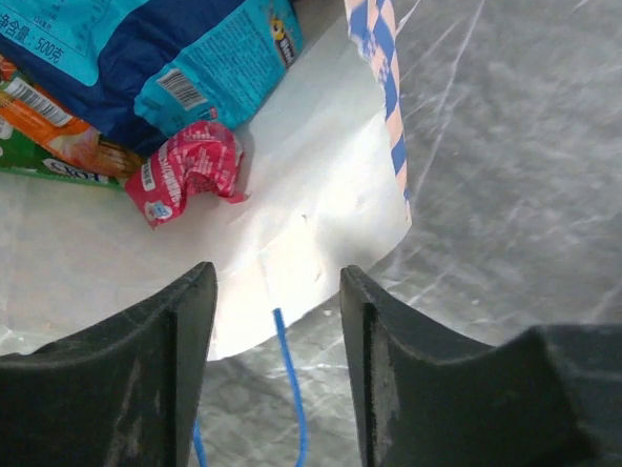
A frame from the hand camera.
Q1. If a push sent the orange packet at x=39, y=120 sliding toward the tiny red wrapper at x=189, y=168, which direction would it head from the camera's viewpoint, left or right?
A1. right

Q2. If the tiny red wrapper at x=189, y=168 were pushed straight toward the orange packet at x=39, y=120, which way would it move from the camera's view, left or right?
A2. left

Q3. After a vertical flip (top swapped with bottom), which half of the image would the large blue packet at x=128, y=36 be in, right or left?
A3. left

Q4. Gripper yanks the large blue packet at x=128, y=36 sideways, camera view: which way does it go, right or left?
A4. right

